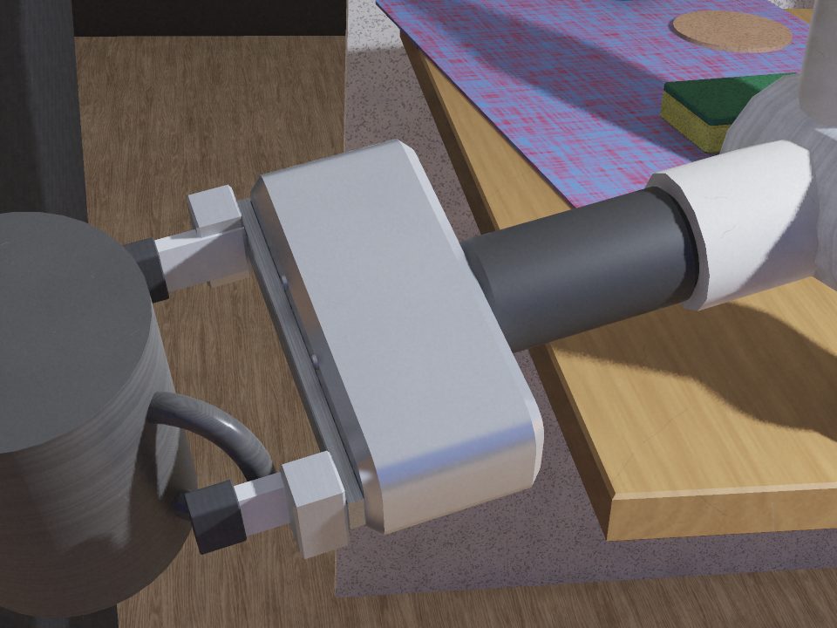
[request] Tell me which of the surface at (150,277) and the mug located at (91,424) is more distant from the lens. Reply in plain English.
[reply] When the surface at (150,277) and the mug located at (91,424) are compared by camera distance, the farther is the surface at (150,277).
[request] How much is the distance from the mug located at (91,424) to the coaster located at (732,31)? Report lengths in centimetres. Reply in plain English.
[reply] The coaster located at (732,31) lies at a distance from the mug located at (91,424) of about 92.5 cm.
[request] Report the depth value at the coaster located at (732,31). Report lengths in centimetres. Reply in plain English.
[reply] The depth of the coaster located at (732,31) is 121.5 cm.
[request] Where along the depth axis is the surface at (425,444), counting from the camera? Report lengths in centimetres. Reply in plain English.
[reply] In camera coordinates, the surface at (425,444) has a depth of 43.5 cm.
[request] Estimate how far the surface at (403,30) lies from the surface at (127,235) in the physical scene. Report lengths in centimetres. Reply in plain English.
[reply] The estimated distance from the surface at (403,30) to the surface at (127,235) is 184.4 cm.
